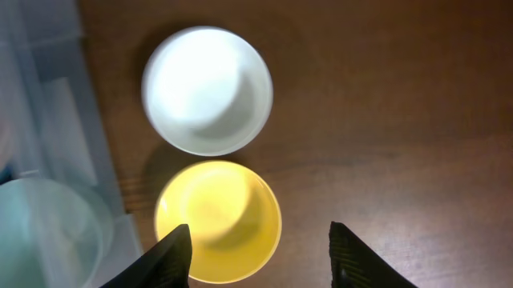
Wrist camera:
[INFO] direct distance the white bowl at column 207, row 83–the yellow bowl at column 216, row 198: 129 mm
